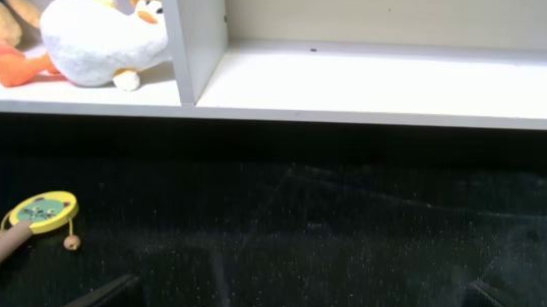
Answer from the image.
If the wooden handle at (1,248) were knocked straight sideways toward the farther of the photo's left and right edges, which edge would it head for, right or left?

right

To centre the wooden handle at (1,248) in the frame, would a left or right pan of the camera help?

left

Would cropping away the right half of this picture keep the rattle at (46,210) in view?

yes

